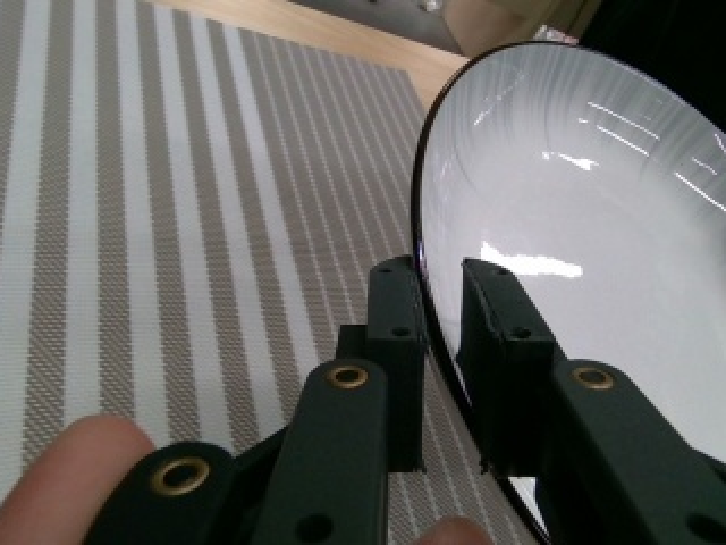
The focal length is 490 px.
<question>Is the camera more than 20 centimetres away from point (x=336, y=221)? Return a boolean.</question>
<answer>True</answer>
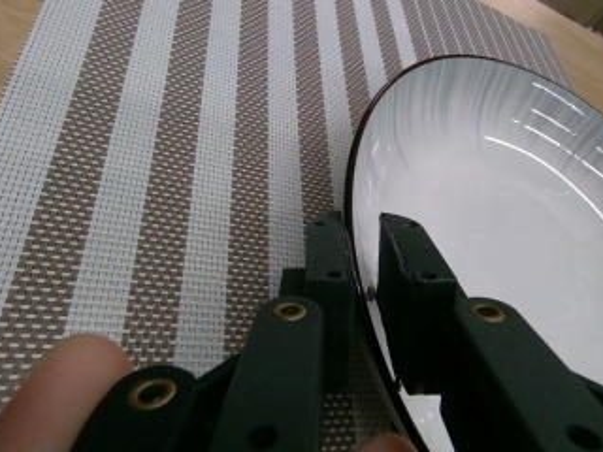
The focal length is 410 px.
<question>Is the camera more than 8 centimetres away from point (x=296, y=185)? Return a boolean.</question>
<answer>True</answer>
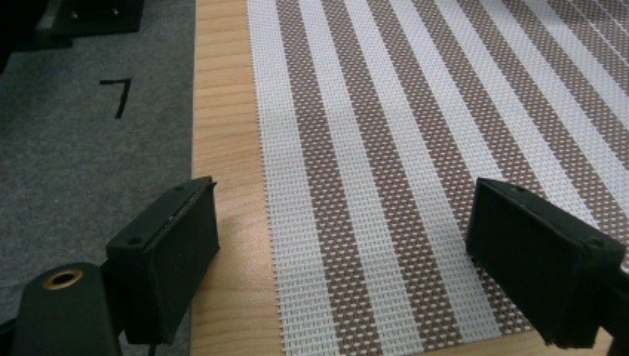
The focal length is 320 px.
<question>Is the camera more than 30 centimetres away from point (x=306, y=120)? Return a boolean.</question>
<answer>False</answer>
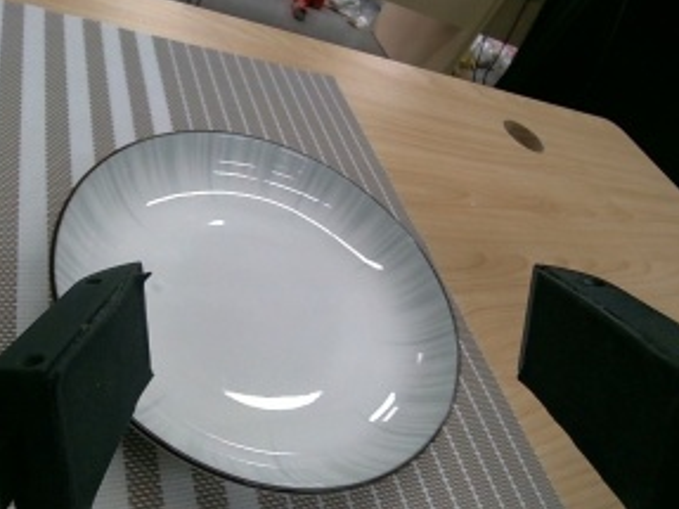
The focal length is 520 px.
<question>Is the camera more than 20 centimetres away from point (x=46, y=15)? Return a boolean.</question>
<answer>True</answer>
